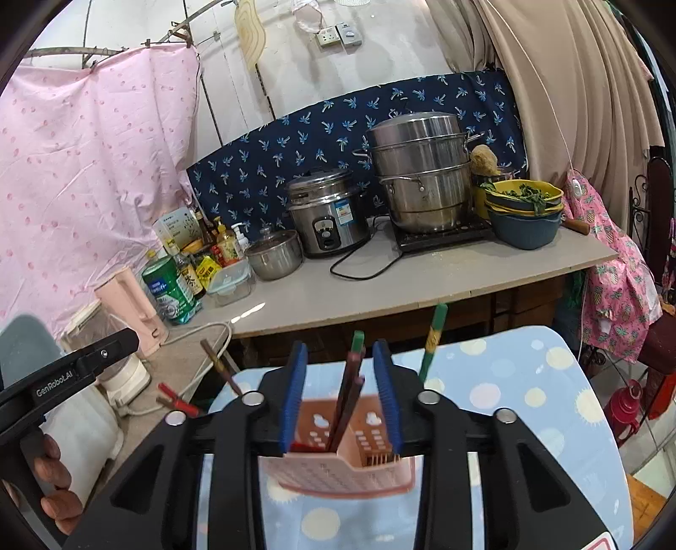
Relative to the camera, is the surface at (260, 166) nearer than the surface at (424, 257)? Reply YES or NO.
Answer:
NO
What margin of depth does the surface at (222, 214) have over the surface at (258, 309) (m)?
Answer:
0.426 metres
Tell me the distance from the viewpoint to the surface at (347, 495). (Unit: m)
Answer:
0.248 metres
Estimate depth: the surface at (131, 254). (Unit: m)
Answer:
0.701 metres
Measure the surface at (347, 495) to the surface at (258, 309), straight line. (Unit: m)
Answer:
0.539 metres
